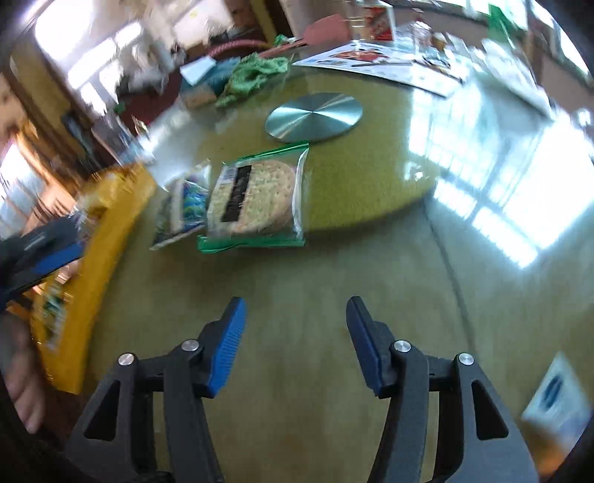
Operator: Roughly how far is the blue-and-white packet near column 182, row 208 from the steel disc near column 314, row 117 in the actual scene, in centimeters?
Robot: 17 cm
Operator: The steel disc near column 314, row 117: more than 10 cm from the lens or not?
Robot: Yes
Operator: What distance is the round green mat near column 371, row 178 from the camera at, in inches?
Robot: 7 in
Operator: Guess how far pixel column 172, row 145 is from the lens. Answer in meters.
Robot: 0.32 m
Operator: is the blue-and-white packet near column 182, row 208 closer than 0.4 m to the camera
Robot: Yes
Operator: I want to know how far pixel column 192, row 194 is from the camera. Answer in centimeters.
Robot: 19 cm
